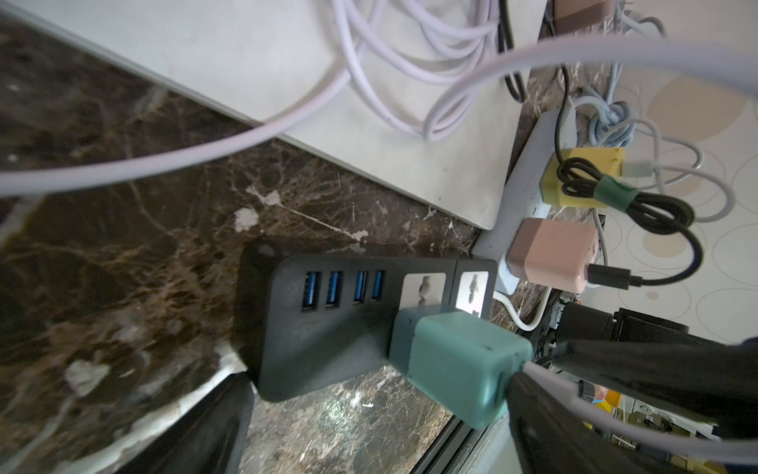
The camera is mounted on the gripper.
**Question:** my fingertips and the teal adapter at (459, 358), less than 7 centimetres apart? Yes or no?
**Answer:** Yes.

